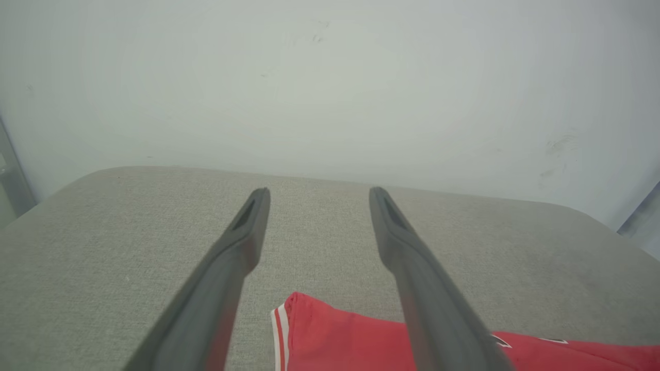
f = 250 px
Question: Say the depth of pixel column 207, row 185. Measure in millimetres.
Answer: 433 millimeters

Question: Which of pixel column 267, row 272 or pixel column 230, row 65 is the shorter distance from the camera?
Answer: Pixel column 267, row 272

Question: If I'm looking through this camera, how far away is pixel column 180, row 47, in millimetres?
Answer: 523 millimeters

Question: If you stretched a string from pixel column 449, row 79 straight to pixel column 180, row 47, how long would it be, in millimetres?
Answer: 610 millimeters

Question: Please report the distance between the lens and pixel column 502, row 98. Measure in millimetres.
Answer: 644 millimeters

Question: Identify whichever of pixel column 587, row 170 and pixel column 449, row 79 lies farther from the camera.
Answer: Pixel column 587, row 170

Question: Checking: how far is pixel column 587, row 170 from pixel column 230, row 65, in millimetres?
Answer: 1104 millimeters

